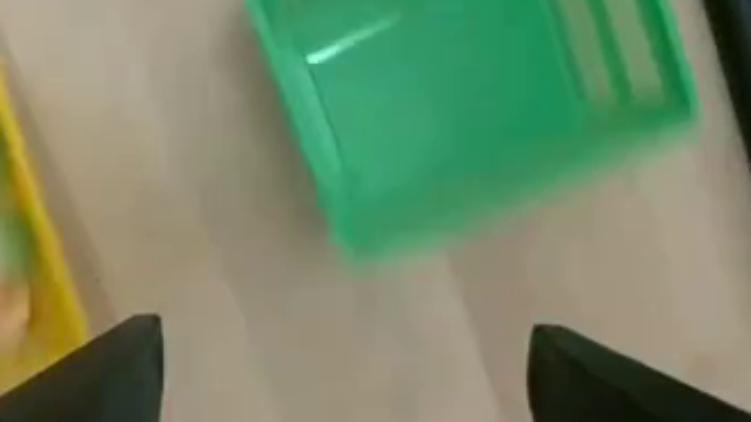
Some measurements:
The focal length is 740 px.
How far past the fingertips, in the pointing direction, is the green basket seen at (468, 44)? Looks like 231 mm.
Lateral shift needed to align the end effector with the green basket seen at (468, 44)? Probably 68 mm to the right.
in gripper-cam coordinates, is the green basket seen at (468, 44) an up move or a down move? Move up in the image.
